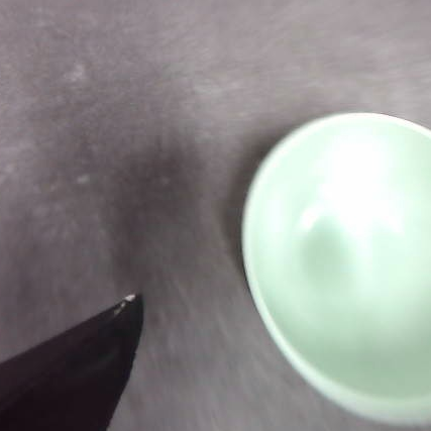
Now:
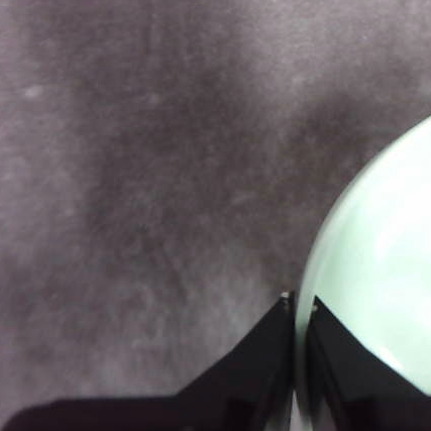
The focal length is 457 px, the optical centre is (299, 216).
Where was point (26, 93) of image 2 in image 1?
[77, 180]
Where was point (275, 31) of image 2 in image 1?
[245, 133]
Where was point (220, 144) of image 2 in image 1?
[211, 208]
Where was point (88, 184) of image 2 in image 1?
[119, 239]
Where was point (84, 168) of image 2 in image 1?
[117, 228]
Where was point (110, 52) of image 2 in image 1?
[134, 151]
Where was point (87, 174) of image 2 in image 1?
[119, 232]
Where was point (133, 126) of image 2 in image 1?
[151, 199]
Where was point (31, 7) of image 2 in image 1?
[81, 125]
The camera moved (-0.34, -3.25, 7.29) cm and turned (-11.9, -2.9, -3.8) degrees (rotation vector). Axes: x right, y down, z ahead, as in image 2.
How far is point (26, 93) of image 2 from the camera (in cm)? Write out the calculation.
In image 1: (77, 180)
Lens distortion: small
Without the rotation = (77, 180) rotated by (11.9, 2.9, 3.8) degrees = (102, 69)
Disparity in x = 102 - 26 = 76 px
Pixels from centre = 102 - 299 = -197 px
Depth = (focal length · move right - pixels from centre · move ahead) / disparity = (457 · (-0.34) - (-197) · 7.29) / 76 = (-155.38 - (-1436.13)) / 76 = 1280.75 / 76 = 16.9 cm
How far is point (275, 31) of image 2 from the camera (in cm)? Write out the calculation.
In image 1: (245, 133)
Lens distortion: small
Without the rotation = (245, 133) rotated by (11.9, 2.9, 3.8) degrees = (275, 27)
Disparity in y = 27 - 31 = -4 px, too small to triangulate
Estimated depth ≈ 19.0 cm
